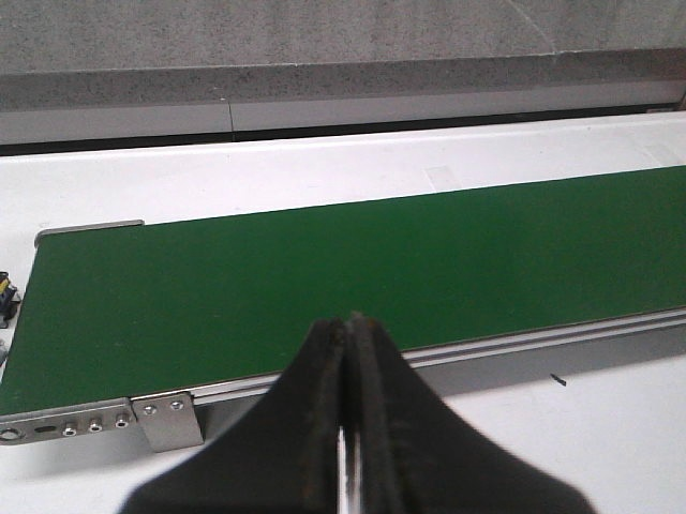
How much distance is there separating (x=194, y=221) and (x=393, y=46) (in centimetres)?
31.8

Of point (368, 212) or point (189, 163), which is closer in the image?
point (368, 212)

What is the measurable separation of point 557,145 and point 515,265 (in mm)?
305

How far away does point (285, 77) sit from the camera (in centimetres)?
56.9

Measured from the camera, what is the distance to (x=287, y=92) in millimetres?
583

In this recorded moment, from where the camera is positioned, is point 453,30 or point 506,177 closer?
point 506,177

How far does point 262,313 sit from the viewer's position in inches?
14.25

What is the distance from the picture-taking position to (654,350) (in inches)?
17.30

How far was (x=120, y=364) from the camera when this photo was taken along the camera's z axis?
329 mm

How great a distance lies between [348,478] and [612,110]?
2.361 ft

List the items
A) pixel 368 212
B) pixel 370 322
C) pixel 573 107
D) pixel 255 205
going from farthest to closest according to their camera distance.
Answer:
pixel 573 107 > pixel 255 205 > pixel 368 212 > pixel 370 322

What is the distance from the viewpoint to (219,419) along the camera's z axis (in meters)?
0.379

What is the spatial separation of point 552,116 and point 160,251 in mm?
528

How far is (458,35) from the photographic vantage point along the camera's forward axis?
62.5 centimetres

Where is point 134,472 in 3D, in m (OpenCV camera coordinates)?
(-0.139, 0.159, 0.351)

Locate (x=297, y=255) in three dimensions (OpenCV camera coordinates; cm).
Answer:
(-3.6, 1.7, 40.1)

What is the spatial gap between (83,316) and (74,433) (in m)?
0.076

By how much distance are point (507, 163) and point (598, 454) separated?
33.9cm

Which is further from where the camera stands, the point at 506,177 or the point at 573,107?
the point at 573,107

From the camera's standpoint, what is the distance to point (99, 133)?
0.589 metres

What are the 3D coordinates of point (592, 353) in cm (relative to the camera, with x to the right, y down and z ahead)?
(20.3, 9.9, 43.4)

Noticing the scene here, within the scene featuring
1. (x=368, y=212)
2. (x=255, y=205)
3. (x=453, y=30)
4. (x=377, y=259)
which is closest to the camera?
(x=377, y=259)

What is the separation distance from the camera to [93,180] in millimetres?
556
